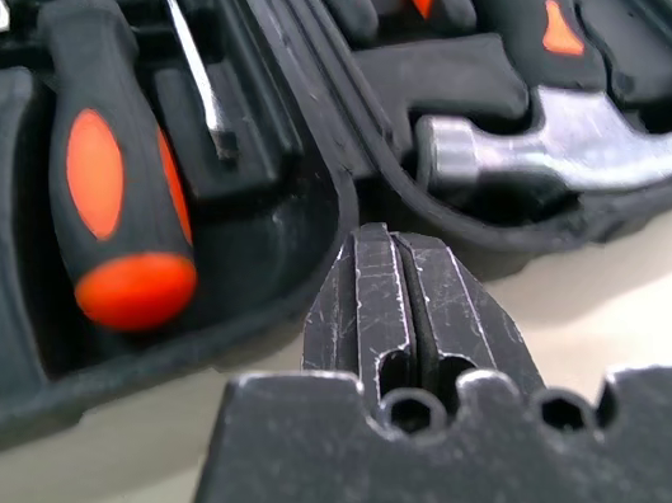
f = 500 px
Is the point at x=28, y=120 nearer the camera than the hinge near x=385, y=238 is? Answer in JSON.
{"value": false}

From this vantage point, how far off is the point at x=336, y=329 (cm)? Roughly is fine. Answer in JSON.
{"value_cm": 7}

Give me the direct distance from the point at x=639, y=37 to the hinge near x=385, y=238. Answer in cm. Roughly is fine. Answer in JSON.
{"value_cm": 15}

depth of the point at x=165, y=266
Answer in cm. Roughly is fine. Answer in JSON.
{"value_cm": 10}

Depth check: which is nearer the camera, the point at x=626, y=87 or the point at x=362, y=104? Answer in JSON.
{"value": "point at x=362, y=104"}

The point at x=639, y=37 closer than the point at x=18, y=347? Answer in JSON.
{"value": false}

